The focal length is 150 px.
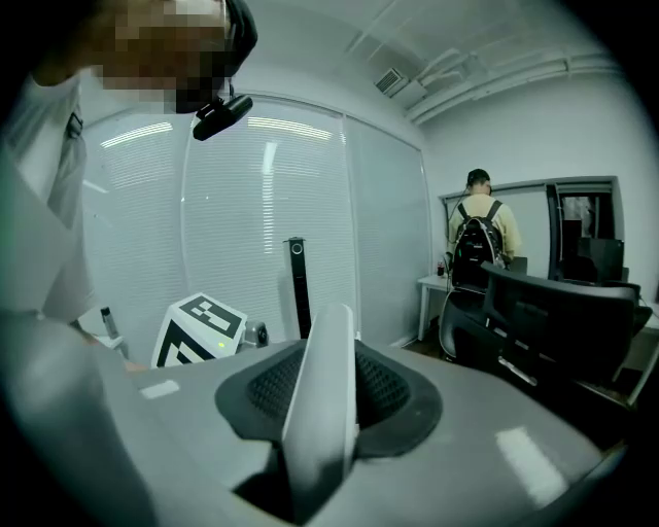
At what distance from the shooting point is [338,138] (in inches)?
40.76

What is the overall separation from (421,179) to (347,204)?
1.13m

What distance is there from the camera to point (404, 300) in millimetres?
1490

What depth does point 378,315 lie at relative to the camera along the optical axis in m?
1.35

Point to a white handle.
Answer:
(325, 391)

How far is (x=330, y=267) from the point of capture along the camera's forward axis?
1.09 metres

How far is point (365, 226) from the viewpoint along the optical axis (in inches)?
47.04

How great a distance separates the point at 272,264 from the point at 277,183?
50.6 centimetres

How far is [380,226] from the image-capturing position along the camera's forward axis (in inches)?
49.81

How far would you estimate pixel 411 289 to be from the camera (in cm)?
152.8

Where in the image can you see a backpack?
[477, 233]

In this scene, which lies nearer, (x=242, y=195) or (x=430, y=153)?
(x=242, y=195)

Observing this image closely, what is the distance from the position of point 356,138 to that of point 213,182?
114.7 centimetres

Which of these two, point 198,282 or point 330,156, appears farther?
point 330,156

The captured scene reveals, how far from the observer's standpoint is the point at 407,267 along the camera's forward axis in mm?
1464

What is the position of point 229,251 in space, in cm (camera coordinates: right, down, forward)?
(-56.8, -6.7, 80.2)

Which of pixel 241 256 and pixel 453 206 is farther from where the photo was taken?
pixel 453 206

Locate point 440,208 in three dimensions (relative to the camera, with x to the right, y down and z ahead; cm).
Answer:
(141.9, -70.1, 167.8)

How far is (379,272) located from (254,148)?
1.30m
